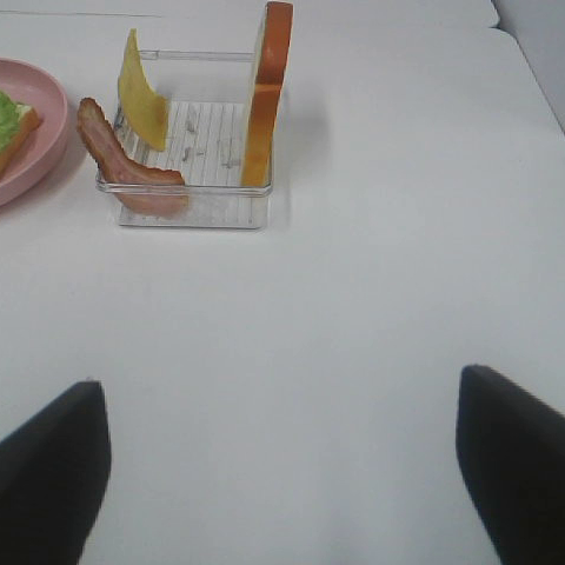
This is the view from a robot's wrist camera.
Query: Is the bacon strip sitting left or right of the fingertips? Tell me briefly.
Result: Left, I think.
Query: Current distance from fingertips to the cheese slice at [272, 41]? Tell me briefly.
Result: I estimate 35.4 cm.
